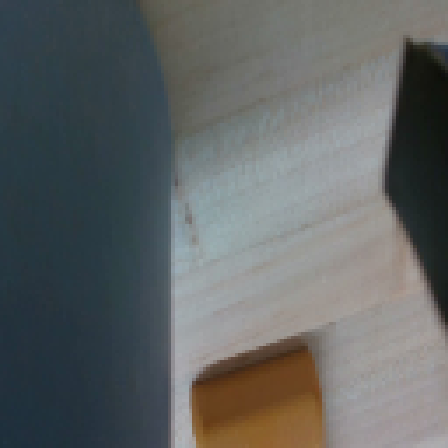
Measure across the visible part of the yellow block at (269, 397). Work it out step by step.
Physical size ≈ 4.4 cm
Edge pixels: (194, 397), (320, 397)
Size in the image = 320 − 194 = 126 px
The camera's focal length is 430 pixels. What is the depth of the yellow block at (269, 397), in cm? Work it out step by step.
Depth = focal length × physical size ÷ size in the image = 430 × 4.4 ÷ 126 = 15.0 cm
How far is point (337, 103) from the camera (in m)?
0.118
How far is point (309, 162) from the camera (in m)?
0.124
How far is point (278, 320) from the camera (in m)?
0.149
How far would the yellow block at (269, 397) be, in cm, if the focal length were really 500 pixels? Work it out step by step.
Depth = focal length × physical size ÷ size in the image = 500 × 4.4 ÷ 126 = 17.5 cm
